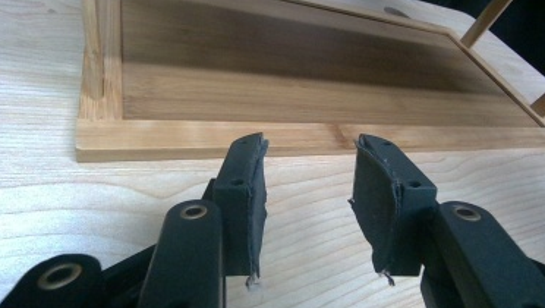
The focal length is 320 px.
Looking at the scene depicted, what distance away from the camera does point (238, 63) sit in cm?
24.2

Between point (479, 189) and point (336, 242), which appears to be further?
point (479, 189)

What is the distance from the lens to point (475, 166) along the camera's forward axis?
26.3 cm

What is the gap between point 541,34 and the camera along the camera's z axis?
3.833 feet

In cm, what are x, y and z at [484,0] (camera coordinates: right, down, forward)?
(89.7, -64.9, 130.7)

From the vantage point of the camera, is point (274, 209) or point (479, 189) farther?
point (479, 189)

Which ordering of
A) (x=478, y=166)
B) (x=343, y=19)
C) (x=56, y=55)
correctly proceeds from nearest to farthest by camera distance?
(x=56, y=55) → (x=478, y=166) → (x=343, y=19)

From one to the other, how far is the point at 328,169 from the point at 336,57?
14.1 cm

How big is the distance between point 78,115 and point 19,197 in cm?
4.6

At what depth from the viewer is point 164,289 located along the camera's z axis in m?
0.053

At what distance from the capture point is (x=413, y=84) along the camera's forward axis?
0.317 meters

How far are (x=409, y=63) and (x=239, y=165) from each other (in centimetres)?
32.1

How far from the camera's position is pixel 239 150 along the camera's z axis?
95mm

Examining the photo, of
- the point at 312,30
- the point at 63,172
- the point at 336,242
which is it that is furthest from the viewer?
the point at 312,30

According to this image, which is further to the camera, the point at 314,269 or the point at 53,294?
the point at 314,269

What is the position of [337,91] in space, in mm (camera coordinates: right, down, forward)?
(54, -52, 262)

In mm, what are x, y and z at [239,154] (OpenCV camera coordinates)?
(-9, 0, 93)

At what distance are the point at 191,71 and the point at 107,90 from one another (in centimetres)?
5.8

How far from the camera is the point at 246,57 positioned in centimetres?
25.1

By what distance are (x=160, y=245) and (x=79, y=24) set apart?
0.221m

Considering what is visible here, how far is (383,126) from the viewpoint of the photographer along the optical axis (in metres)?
0.240

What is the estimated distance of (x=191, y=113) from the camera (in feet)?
0.634
